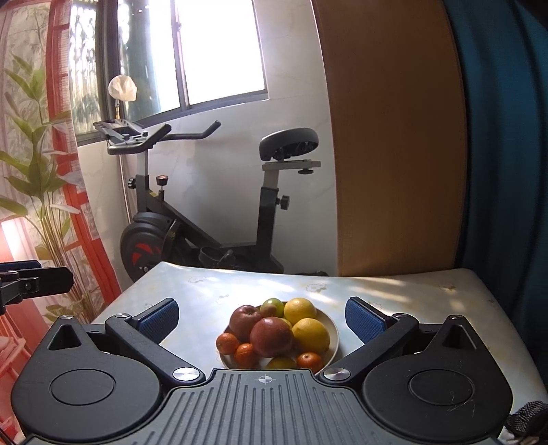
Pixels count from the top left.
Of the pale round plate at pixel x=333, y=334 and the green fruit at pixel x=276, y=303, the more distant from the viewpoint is the green fruit.
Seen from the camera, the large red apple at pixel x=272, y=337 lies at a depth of 33.0 cm.
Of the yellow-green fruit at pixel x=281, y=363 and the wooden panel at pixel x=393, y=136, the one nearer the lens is the yellow-green fruit.
